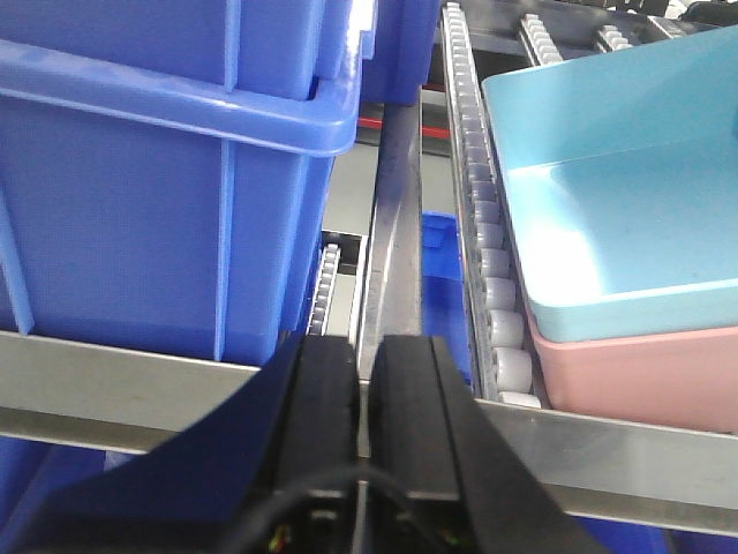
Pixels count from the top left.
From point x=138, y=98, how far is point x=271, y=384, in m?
~0.152 metres

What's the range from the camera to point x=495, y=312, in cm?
Roughly 39.6 centimetres.

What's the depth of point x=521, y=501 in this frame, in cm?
Approximately 6.9 centimetres.

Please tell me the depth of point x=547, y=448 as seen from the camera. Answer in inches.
Around 13.2 inches.

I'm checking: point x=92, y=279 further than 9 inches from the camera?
yes

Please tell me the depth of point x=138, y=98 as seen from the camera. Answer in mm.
About 208 millimetres from the camera.

